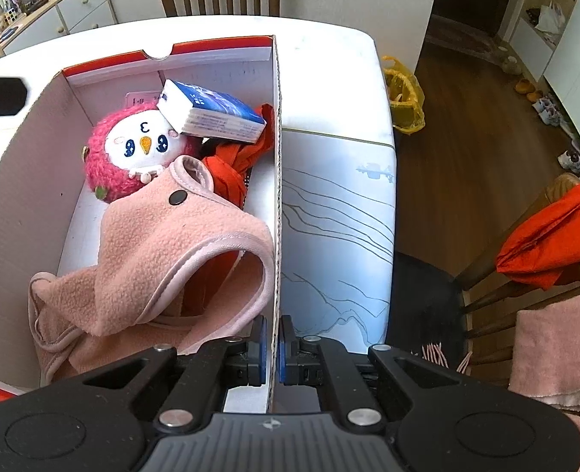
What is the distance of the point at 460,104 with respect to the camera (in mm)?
1463

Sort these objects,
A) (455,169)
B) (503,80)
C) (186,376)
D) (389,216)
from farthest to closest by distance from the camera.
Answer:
(503,80)
(455,169)
(389,216)
(186,376)

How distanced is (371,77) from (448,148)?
1.124 metres

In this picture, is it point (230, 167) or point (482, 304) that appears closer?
point (230, 167)

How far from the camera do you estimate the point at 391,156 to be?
300 mm

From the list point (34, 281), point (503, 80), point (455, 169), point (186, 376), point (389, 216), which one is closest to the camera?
point (186, 376)

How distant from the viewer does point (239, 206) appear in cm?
24.0

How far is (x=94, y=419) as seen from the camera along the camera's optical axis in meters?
0.048

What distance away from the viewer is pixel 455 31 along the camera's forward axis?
1881 millimetres

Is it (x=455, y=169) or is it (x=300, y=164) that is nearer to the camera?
(x=300, y=164)

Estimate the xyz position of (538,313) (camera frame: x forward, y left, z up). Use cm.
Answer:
(32.0, -33.0, -9.7)

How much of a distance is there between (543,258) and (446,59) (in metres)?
1.950

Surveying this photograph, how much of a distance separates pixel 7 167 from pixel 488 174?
1.558 meters

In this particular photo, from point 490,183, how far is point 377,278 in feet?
4.247

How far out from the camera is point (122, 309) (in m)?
0.136

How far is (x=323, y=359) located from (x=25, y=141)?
0.907 ft

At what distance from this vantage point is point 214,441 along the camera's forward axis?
4.9 cm

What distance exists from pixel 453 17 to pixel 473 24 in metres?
0.196

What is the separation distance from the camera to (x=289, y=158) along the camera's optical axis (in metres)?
0.296

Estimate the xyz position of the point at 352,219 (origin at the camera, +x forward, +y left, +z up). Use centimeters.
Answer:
(26.7, -5.2, 1.4)

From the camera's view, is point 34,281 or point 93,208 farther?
point 93,208

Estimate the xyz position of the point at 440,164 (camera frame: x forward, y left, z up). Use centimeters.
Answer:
(123.5, -64.1, 30.3)

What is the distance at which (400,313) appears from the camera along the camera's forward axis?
1.826 feet
